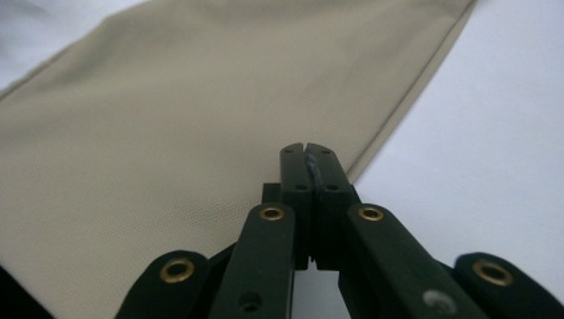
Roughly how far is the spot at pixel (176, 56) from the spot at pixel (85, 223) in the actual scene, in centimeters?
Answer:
11.6
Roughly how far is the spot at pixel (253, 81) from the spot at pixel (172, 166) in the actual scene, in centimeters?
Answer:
7.2
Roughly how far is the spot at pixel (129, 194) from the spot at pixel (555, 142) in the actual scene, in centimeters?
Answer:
20.5
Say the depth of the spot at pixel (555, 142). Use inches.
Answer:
5.7
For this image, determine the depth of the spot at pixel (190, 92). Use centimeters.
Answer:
16.7
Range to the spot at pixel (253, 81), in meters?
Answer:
0.172
